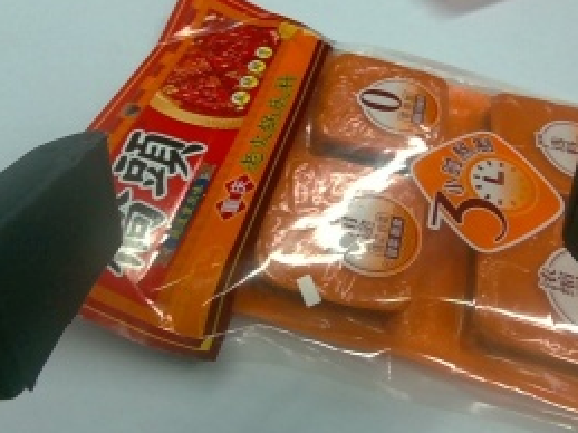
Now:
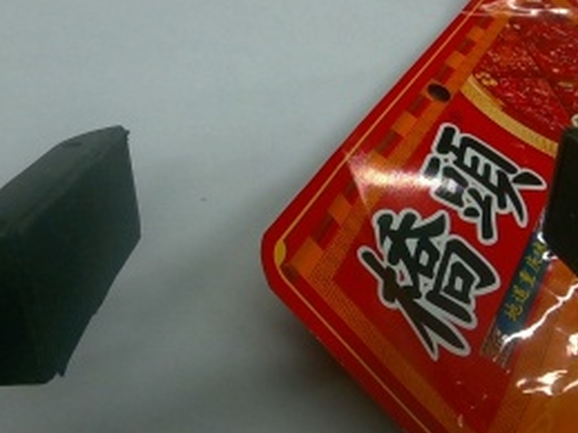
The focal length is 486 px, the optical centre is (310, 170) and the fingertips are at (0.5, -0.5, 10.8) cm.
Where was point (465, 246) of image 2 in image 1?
[143, 205]
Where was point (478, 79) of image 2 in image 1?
[164, 91]
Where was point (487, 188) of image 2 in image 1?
[161, 164]
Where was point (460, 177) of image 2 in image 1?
[142, 163]
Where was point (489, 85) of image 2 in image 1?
[172, 93]
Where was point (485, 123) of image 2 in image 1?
[165, 121]
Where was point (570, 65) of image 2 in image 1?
[236, 58]
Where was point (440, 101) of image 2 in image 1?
[132, 116]
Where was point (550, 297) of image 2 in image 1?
[200, 216]
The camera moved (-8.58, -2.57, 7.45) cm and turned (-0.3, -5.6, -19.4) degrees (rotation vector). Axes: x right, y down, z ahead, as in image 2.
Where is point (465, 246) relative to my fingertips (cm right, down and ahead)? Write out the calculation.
In image 1: (143, 205)
Lens distortion: small
With the camera's turn undone = (143, 205) rotated by (0.3, 5.6, 19.4) degrees = (192, 154)
Disparity in x = 192 - 465 = -273 px
Pixels from centre = 192 - 310 = -118 px
Depth = (focal length × move right - pixels from centre × move ahead) / disparity = (486 × (-8.58) - (-118) × 7.45) / (-273) = (-4169.88 - (-879.1)) / (-273) = -3290.78 / (-273) = 12.1 cm
Right of the camera = (x - centre x) × depth / focal length = (465 - 310) × 12.1 / 486 = 3.9 cm
Down from the camera = (y - centre y) × depth / focal length = (246 - 170) × 12.1 / 486 = 1.9 cm
Offset = (right, down, depth) - fingertips = (3.9, 1.9, 12.1) - (0.5, -0.5, 10.8) = (3.4, 2.4, 1.3) cm
Would closing now pinch that exact spot? no
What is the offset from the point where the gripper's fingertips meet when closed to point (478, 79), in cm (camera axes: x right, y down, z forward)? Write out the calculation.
In image 1: (164, 91)
Lens distortion: small
With the camera's turn undone = (164, 91) rotated by (0.3, 5.6, 19.4) degrees = (247, 55)
Disparity in x = 247 - 478 = -231 px
Pixels from centre = 247 - 310 = -63 px
Depth = (focal length × move right - pixels from centre × move ahead) / disparity = (486 × (-8.58) - (-63) × 7.45) / (-231) = (-4169.88 - (-469.35)) / (-231) = -3700.53 / (-231) = 16.0 cm
Right of the camera = (x - centre x) × depth / focal length = (478 - 310) × 16.0 / 486 = 5.5 cm
Down from the camera = (y - centre y) × depth / focal length = (79 - 170) × 16.0 / 486 = -3.0 cm
Offset = (right, down, depth) - fingertips = (5.5, -3.0, 16.0) - (0.5, -0.5, 10.8) = (5.0, -2.5, 5.2) cm
Would closing now pinch that exact spot? no
